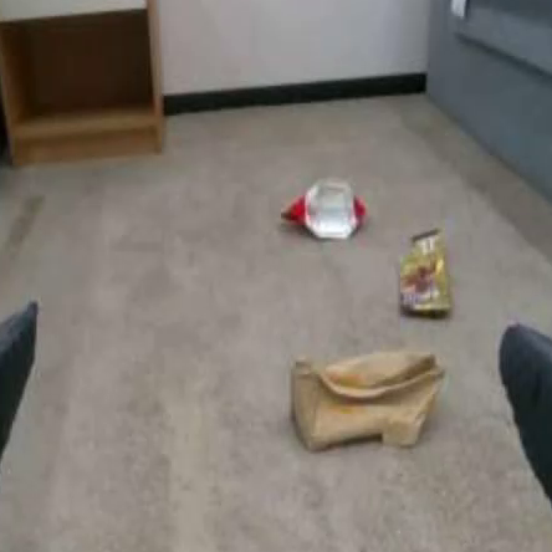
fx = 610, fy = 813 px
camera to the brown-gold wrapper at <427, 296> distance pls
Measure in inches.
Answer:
37.1 inches, roughly.
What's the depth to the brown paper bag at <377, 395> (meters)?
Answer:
I'd say 0.729 meters.
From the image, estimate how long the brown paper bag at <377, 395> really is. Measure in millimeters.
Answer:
Roughly 172 millimeters at its longest.
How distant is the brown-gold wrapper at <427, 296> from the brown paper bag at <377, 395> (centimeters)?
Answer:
27.1 centimeters
